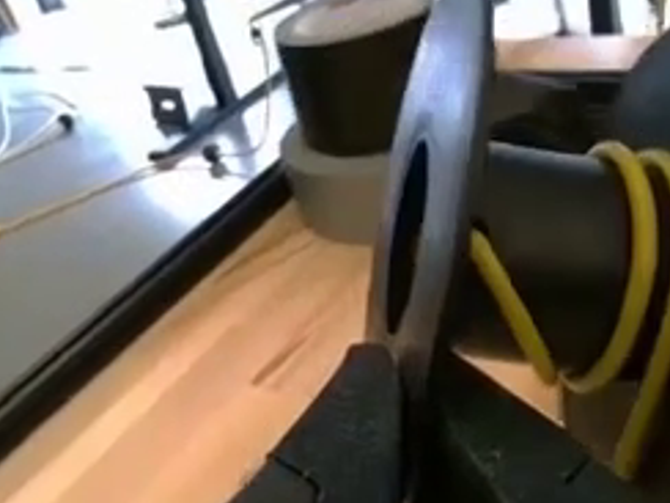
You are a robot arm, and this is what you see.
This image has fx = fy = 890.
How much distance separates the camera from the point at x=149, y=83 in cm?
The point at x=149, y=83 has a depth from the camera of 319.2 cm.
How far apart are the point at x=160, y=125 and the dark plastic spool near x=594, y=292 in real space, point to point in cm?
Between the point at x=160, y=125 and the dark plastic spool near x=594, y=292, the distance is 301.2 cm.
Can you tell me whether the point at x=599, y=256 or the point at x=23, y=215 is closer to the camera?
The point at x=599, y=256 and the point at x=23, y=215 differ in depth, and the closer of them is the point at x=599, y=256.
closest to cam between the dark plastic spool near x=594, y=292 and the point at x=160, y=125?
When the dark plastic spool near x=594, y=292 and the point at x=160, y=125 are compared by distance to the camera, the closer is the dark plastic spool near x=594, y=292.
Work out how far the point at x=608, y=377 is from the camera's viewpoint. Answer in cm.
The z-distance from the camera to the point at x=608, y=377 is 13.0 cm.
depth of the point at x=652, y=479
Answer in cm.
The estimated depth of the point at x=652, y=479 from the camera is 12.7 cm.
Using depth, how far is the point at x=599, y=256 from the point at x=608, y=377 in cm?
The point at x=608, y=377 lies at a distance from the point at x=599, y=256 of about 1.9 cm.
